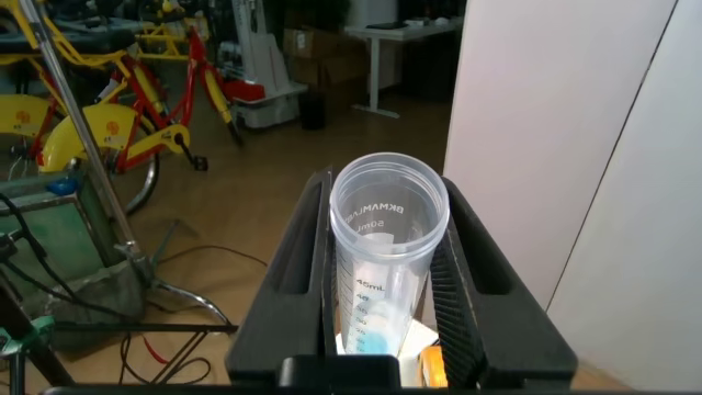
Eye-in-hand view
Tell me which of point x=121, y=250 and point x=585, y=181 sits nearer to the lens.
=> point x=585, y=181
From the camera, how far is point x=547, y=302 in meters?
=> 1.129
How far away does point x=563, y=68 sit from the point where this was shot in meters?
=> 0.771
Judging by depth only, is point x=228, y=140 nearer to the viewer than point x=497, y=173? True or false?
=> False
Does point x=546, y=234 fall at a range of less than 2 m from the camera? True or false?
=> True
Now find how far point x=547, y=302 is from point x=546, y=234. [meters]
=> 0.277
